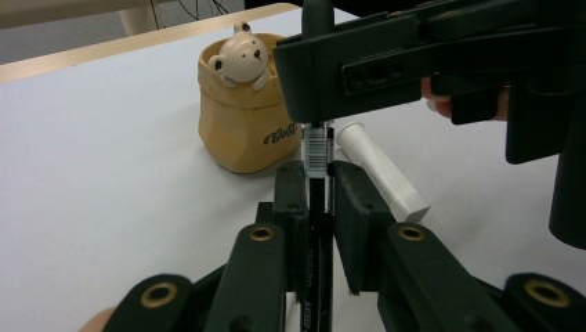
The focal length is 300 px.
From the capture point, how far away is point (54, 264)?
0.563 ft

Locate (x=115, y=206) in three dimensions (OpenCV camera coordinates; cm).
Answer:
(-12.0, 2.8, 20.3)

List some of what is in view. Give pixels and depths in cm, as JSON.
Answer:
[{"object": "barcode label", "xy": [315, 148], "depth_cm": 8.4}, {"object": "white cap", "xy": [379, 169], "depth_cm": 21.2}, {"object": "bear", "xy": [239, 61], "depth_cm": 15.8}, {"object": "black pen", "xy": [317, 228], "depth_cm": 8.6}, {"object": "pot", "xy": [238, 118], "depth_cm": 19.5}, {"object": "table", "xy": [104, 172], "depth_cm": 22.4}]

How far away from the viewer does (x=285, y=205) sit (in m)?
0.07

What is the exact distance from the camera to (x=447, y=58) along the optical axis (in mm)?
66

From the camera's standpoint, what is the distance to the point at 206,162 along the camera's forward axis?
237 mm

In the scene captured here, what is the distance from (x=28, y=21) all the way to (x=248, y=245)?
1.69 metres

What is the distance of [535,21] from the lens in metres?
0.06

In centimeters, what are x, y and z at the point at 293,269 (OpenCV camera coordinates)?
(0.1, 2.5, 7.2)

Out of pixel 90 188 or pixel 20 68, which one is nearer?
pixel 90 188

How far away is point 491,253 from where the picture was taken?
0.637 feet

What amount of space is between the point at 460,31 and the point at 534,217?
0.22 meters

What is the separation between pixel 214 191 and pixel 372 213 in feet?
0.55

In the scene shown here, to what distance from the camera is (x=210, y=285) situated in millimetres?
62

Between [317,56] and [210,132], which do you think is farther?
[210,132]

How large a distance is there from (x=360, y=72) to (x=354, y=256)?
0.142ft

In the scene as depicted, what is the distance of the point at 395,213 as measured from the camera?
0.663 feet

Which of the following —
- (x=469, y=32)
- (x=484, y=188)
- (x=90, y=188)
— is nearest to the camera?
(x=469, y=32)
